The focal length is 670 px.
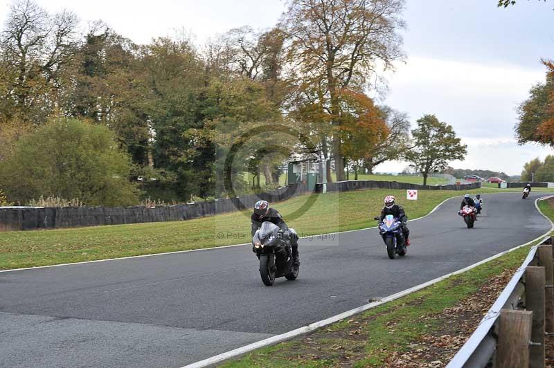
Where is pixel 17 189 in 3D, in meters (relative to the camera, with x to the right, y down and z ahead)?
(-17.50, 0.40, 44.97)

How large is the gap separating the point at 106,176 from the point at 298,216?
1426cm

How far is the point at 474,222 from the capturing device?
108ft

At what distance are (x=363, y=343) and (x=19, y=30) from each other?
2352 inches

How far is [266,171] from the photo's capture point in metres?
58.0

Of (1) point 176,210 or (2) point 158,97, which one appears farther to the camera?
(2) point 158,97

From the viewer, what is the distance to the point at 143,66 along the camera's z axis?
6681cm

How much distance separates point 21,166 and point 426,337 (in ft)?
137

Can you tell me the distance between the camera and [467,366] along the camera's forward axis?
142 inches

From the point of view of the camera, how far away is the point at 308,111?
61.4 m

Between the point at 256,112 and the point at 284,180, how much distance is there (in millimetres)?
12374

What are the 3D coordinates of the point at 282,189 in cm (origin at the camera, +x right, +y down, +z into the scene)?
(45, 45, 5066)

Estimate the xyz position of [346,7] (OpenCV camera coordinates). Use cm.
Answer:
(636, -1610, 6088)

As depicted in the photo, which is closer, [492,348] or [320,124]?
[492,348]

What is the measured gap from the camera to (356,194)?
2318 inches

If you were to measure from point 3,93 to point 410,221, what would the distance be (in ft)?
125

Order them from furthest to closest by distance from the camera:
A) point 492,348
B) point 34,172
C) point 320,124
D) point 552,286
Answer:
point 320,124, point 34,172, point 552,286, point 492,348

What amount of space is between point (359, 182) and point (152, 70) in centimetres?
2328

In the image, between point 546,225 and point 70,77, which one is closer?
point 546,225

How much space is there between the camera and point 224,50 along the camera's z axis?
240ft

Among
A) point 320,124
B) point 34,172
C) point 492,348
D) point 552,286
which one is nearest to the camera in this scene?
point 492,348

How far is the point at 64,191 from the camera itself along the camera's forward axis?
44.8 metres

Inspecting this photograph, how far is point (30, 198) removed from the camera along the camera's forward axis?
45.0 m
